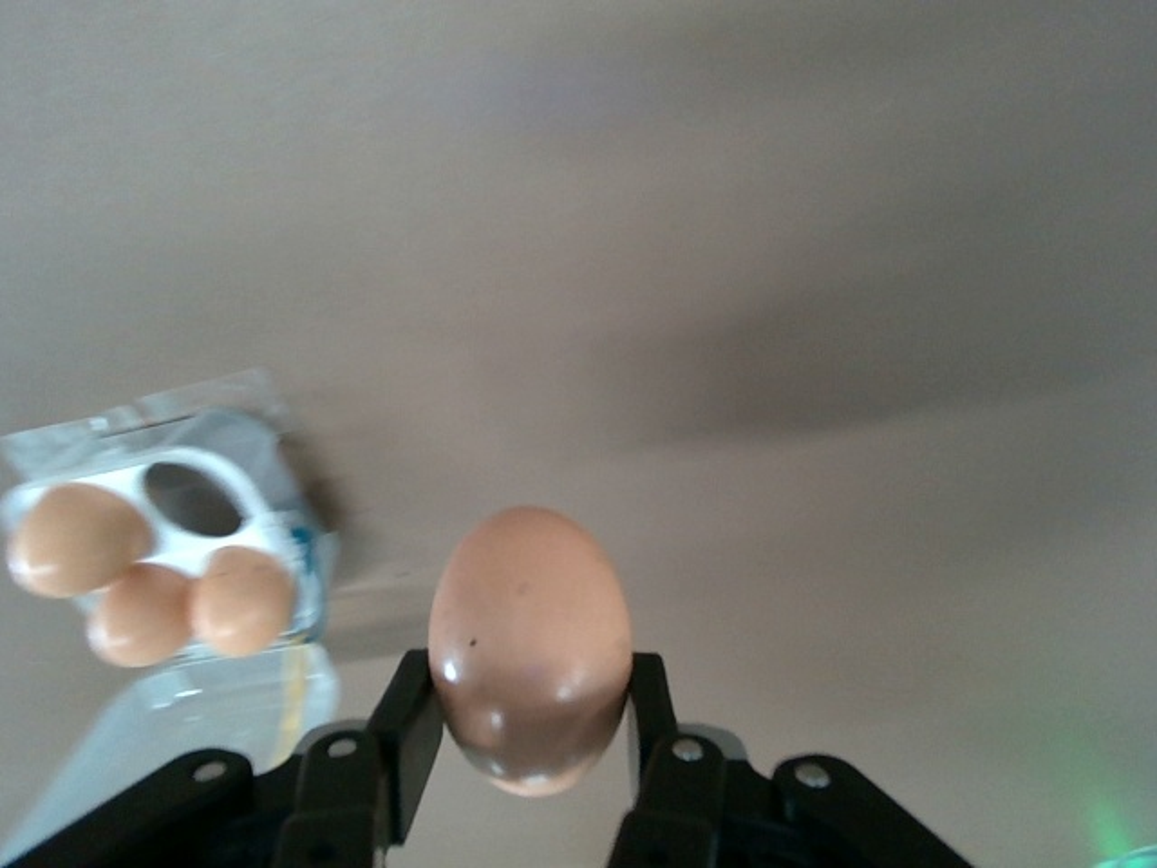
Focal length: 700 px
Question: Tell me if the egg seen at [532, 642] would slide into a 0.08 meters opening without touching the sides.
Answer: yep

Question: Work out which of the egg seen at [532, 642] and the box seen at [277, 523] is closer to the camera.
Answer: The egg, by the look of it.

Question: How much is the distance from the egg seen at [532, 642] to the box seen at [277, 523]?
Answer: Roughly 18.3 centimeters.

